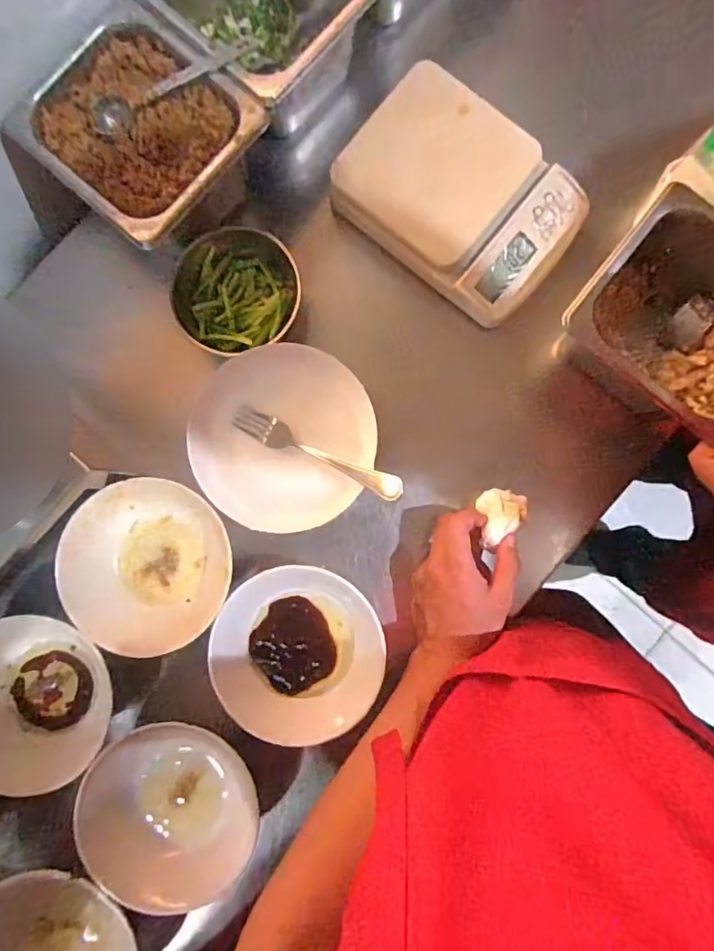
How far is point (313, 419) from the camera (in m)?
0.476
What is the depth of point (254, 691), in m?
0.459
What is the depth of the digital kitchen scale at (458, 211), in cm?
50.4
